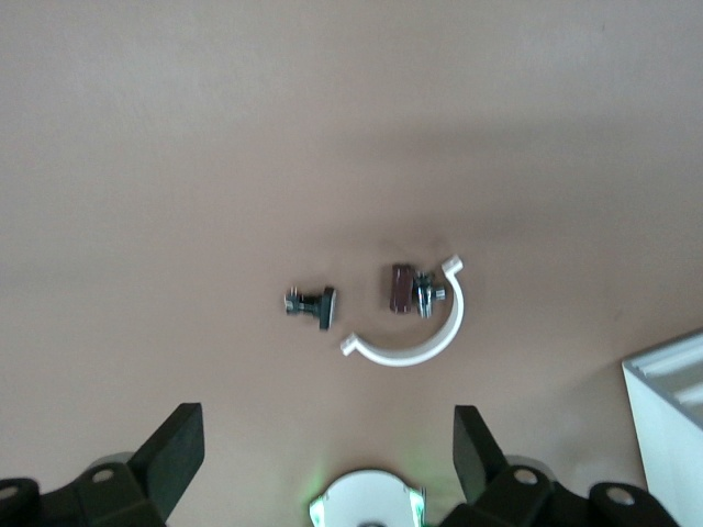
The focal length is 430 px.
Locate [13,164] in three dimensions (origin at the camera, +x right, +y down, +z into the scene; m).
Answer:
(-0.384, -0.117, 0.475)

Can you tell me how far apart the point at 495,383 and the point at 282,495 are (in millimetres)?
388

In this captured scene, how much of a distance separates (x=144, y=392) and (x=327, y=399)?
260 mm

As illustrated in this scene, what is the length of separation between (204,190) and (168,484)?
42.8 centimetres

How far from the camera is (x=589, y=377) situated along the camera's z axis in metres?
0.653

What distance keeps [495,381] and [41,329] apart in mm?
636

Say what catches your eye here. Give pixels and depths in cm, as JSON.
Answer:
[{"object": "red button", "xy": [400, 289], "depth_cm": 54.8}]

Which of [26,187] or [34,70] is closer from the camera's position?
[34,70]

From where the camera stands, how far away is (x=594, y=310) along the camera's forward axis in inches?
23.97

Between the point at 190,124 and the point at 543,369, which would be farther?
the point at 543,369

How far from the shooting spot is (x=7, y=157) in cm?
47.2

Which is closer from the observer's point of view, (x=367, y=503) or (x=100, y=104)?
(x=100, y=104)

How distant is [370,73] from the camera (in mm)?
471

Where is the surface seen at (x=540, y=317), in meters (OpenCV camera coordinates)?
(0.266, 0.071, 0.606)

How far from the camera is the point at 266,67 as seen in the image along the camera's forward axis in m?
0.460

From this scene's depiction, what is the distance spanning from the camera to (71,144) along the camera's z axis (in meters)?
0.473

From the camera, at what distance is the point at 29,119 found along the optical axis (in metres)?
0.460

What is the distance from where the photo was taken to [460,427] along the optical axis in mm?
142
